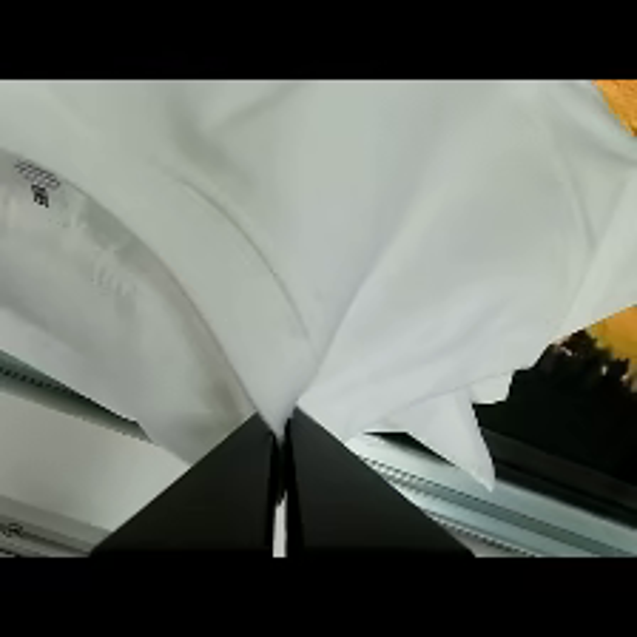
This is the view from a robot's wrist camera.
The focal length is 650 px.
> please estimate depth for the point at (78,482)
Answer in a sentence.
The point at (78,482) lies at roughly 14.5 inches from the camera.
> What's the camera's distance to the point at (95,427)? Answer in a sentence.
The camera sees the point at (95,427) at a depth of 14.0 inches.
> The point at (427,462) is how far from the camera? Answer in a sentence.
The point at (427,462) lies at roughly 13.9 inches from the camera.
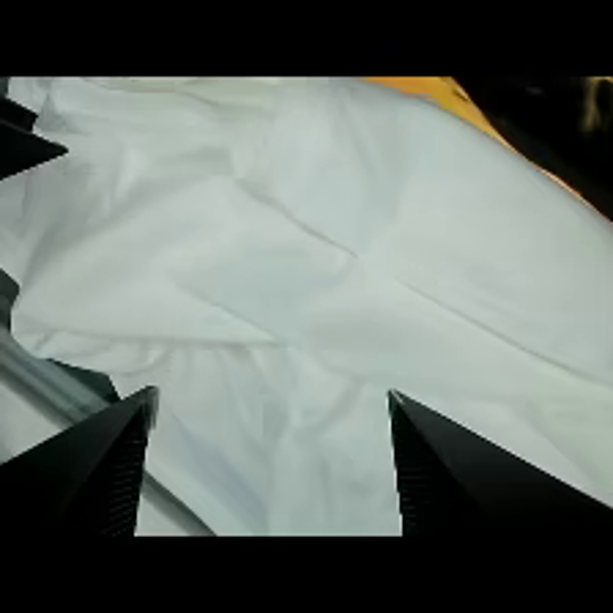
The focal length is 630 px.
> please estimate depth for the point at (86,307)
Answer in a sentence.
The point at (86,307) lies at roughly 19.3 inches from the camera.
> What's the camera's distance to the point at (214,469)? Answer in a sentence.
The camera sees the point at (214,469) at a depth of 17.7 inches.
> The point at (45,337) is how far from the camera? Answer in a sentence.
The point at (45,337) lies at roughly 20.9 inches from the camera.
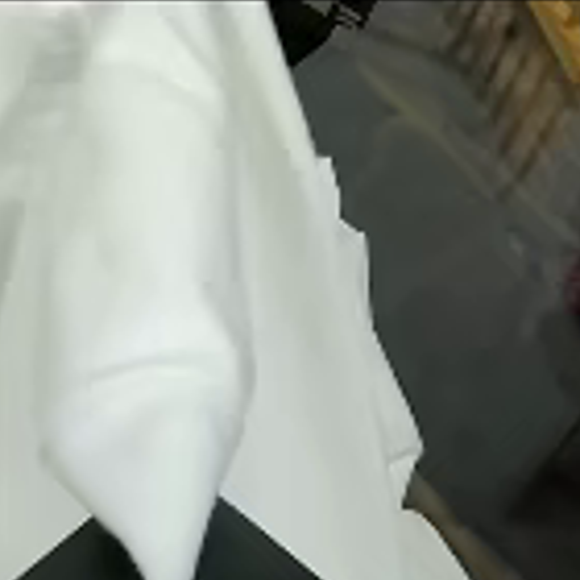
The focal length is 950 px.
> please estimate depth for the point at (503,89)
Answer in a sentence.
The point at (503,89) lies at roughly 31.4 inches from the camera.
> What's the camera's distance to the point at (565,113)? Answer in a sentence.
The camera sees the point at (565,113) at a depth of 31.2 inches.
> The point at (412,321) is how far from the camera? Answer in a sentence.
The point at (412,321) lies at roughly 22.6 inches from the camera.
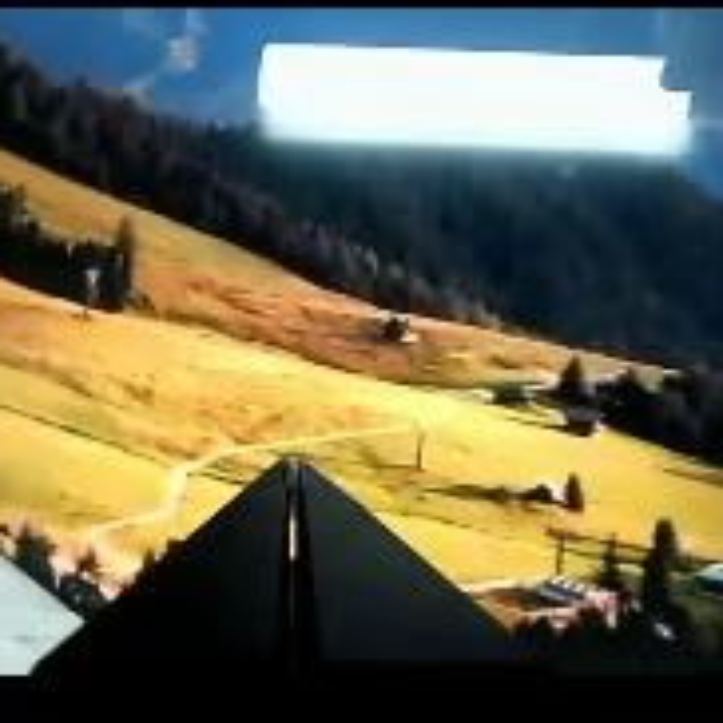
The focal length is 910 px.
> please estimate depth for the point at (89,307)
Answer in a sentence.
The point at (89,307) lies at roughly 19.2 inches from the camera.
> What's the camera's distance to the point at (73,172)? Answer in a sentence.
The camera sees the point at (73,172) at a depth of 19.7 inches.
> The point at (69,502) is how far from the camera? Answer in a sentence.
The point at (69,502) lies at roughly 18.3 inches from the camera.
